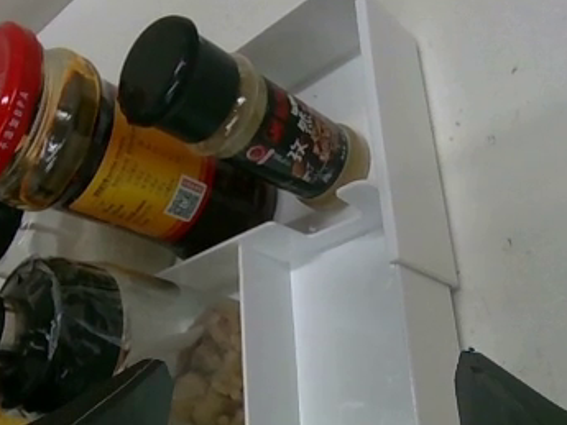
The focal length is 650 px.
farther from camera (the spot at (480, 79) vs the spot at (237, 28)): the spot at (237, 28)
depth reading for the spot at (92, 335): 22.2 cm
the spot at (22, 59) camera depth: 24.2 cm
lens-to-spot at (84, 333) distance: 22.0 cm
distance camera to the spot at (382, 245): 27.1 cm
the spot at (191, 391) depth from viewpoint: 27.9 cm
